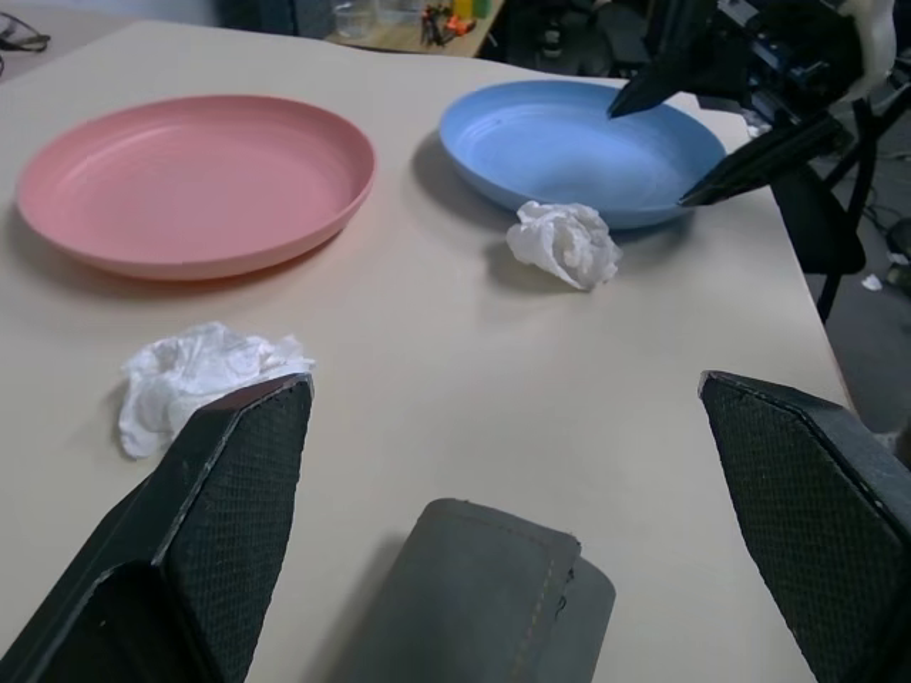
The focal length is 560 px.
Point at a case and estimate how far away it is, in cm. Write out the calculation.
Location: (490, 596)
Edge pixels: (380, 590), (614, 590)
Size in pixels = 614 - 380 = 234 px
Actual size: about 6.8 cm
Depth = focal length * actual size / size in pixels = 560 * 6.8 / 234 = 16.3 cm
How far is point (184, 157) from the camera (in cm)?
37.6
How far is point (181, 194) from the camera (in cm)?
34.2
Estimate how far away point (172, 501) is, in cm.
6.1
